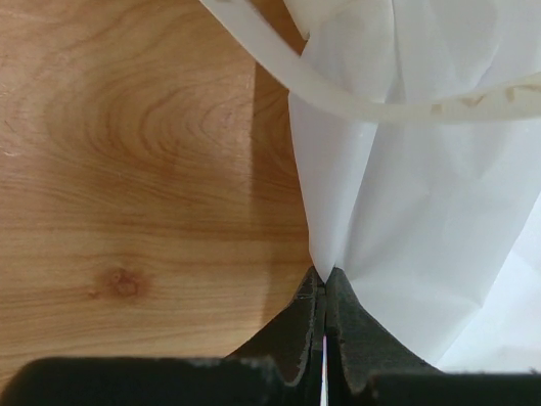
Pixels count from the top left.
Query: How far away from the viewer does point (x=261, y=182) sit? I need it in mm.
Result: 143
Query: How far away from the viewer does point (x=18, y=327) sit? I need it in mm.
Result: 134
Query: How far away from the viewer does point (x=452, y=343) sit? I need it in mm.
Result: 198
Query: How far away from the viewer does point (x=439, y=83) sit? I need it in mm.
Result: 147
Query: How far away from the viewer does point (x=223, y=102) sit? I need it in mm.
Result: 131
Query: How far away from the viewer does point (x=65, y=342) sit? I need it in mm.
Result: 140
